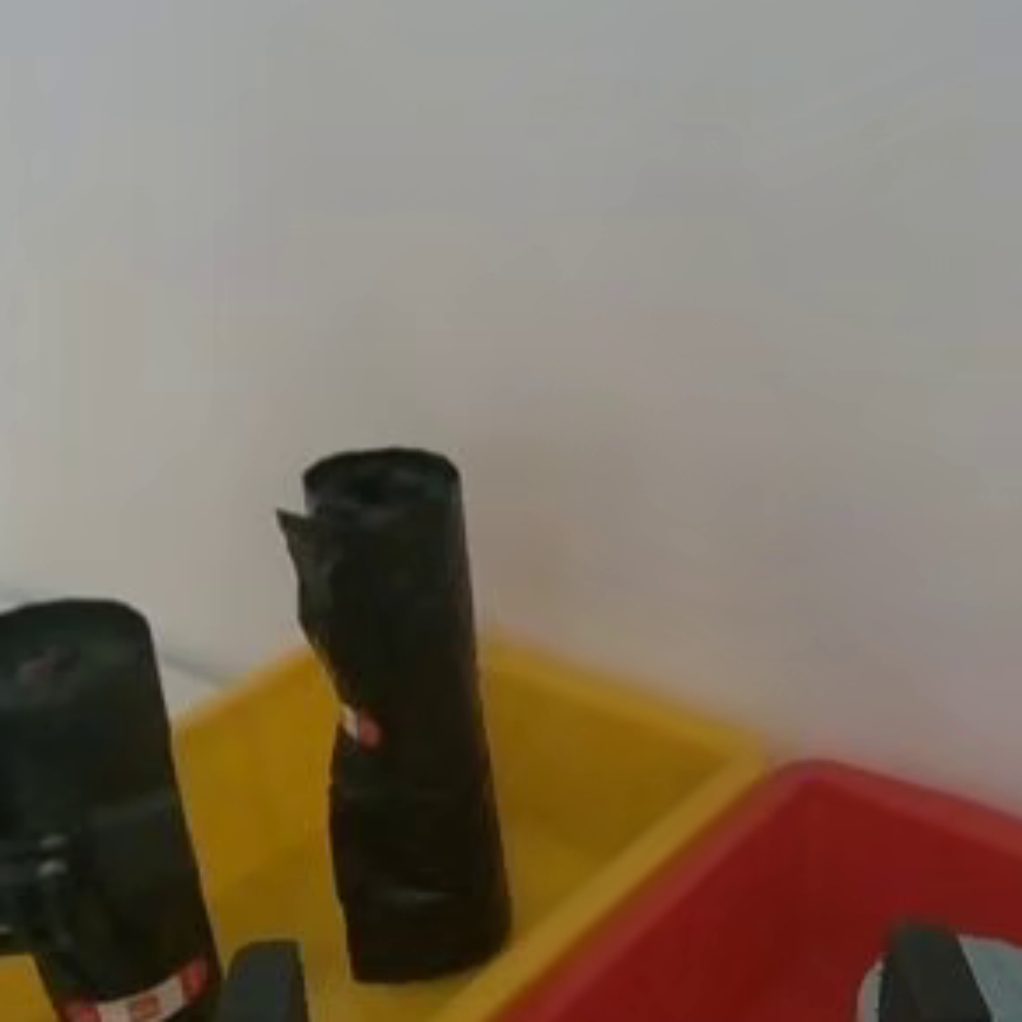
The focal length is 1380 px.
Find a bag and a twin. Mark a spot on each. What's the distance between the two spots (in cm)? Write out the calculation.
Bag: pixel (78, 831), depth ≈ 29.4 cm
Twin: pixel (393, 726), depth ≈ 38.4 cm
Offset in the image plane ≈ 6.1 cm
Depth offset = 38.4 - 29.4 = 9.0 cm
Total distance = sqrt(offset in the image plane^2 + depth offset^2) = sqrt(6.1^2 + 9.0^2) = 10.9 cm
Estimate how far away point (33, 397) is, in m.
0.613
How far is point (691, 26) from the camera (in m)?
0.348
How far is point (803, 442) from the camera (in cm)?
38.4
